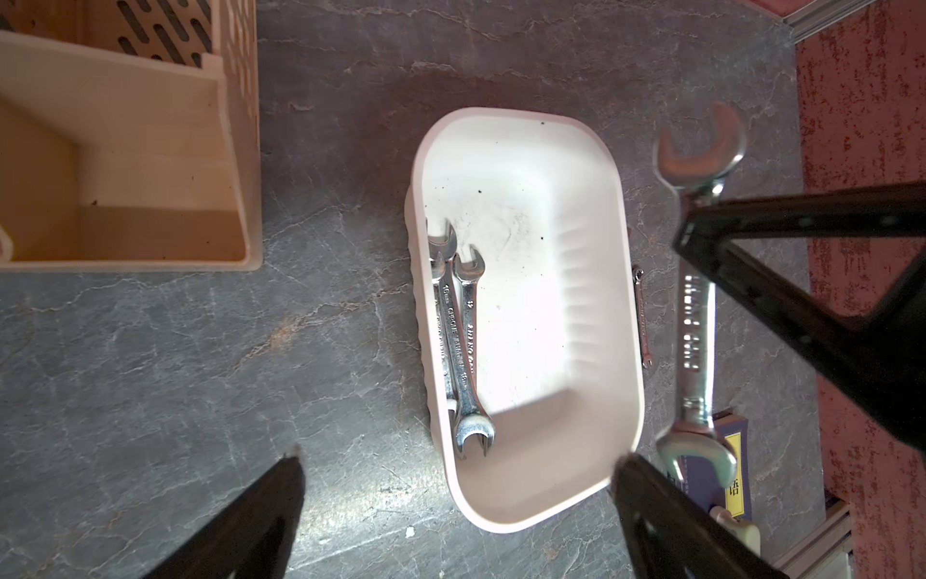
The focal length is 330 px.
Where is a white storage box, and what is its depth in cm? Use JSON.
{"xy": [516, 173], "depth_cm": 28.1}
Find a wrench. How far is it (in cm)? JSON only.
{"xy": [474, 423], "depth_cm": 24.5}
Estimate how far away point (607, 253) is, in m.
0.257
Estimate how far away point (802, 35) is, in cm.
52.9
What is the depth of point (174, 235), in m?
0.183
